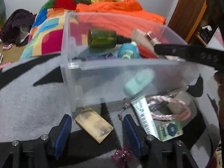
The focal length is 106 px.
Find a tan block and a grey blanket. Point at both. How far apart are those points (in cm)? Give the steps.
Tan block: pixel (94, 126), depth ≈ 11.0 cm
Grey blanket: pixel (28, 102), depth ≈ 12.0 cm
Gap in the image plane ≈ 9.3 cm
Depth gap = 12.0 − 11.0 = 1.0 cm
Distance = √(gap in the image plane² + depth gap²) = √(9.3² + 1.0²) = 9.4 cm
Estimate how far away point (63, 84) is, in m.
0.143
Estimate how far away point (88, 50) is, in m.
0.204
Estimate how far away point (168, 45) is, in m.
0.117
